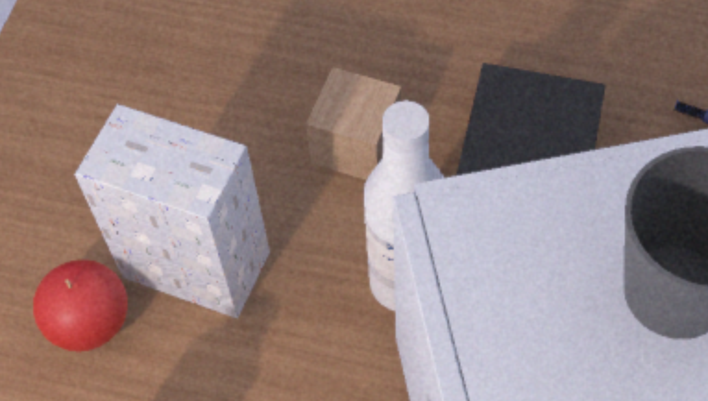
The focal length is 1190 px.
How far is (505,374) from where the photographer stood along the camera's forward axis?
677 millimetres

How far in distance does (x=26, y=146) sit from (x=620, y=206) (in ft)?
1.79

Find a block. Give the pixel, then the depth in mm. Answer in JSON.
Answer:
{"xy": [350, 122], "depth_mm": 964}

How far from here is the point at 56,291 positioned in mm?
897

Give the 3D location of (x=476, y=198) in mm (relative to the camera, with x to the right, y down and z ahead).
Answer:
(75, -1, 734)

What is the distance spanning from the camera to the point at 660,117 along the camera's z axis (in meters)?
1.03

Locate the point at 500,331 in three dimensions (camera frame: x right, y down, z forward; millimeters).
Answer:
(85, 76, 689)

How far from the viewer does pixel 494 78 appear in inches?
39.63

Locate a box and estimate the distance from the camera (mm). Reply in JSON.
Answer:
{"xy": [176, 209], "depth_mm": 813}

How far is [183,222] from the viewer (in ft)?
2.71

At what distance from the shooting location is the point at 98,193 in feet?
2.76

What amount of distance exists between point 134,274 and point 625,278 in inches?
17.05

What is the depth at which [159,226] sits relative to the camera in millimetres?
849

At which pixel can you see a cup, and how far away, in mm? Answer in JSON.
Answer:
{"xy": [699, 239], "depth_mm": 695}

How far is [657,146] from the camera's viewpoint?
2.449 ft
